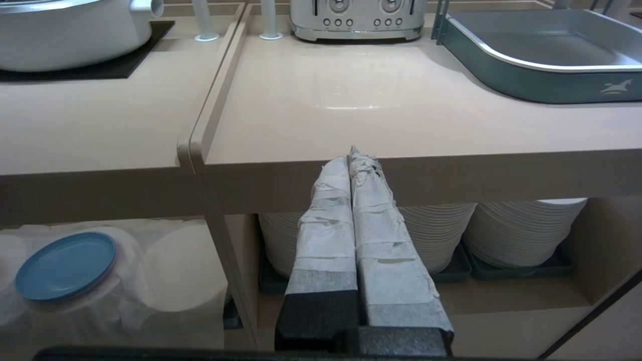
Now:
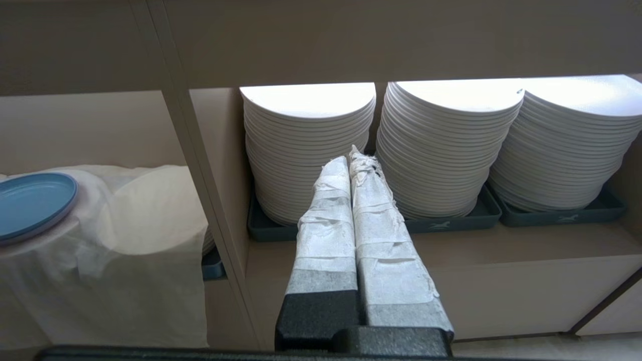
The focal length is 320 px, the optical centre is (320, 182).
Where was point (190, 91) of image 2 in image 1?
[225, 215]
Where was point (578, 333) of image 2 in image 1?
out of view
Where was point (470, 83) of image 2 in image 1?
hidden
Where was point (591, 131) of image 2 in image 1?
[540, 213]
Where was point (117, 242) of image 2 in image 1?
[154, 300]
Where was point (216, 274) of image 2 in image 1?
[234, 324]
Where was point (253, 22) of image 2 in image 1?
[275, 183]
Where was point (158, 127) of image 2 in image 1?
hidden
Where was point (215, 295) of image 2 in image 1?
[233, 339]
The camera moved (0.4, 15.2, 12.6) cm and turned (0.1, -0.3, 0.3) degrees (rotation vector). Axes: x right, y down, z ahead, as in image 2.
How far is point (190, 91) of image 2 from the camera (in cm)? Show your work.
Match in image 1: (225, 215)
Lens distortion: small
With the camera's turn undone = (225, 215) rotated by (-0.1, 0.3, -0.3) degrees = (227, 216)
Parallax in y = 216 - 91 = 125 px
Pixels from centre = 216 - 182 = 34 px
Depth = (focal length * move down - pixels from centre * move ahead) / parallax = (320 * 15.2 - 34 * 12.6) / 125 = (4864 - 428.4) / 125 = 4435.6 / 125 = 35.5 cm
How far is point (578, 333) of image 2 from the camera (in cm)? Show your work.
Match in image 1: out of view, so can't triangulate
Depth by eye ~ 86.1 cm
